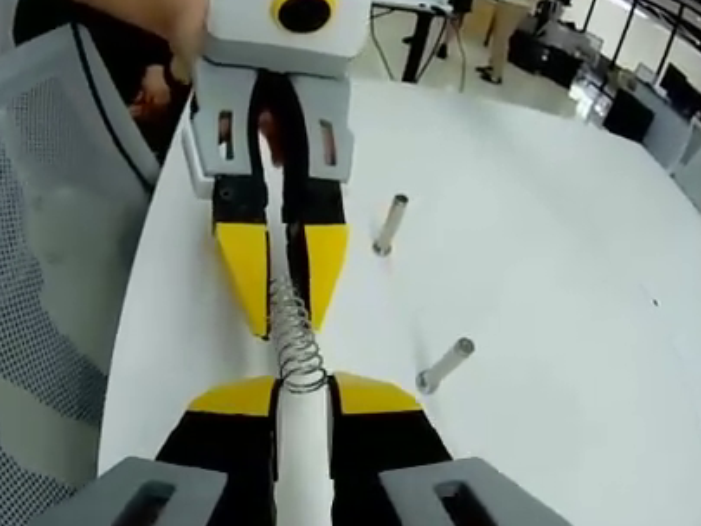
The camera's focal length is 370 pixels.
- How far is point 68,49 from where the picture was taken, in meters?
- ~0.190 m
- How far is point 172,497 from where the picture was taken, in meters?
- ~0.049 m
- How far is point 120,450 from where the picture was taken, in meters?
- ~0.165 m
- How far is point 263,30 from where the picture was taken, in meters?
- ~0.131 m
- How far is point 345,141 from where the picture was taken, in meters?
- ~0.177 m
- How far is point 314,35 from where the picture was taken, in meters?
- ~0.139 m
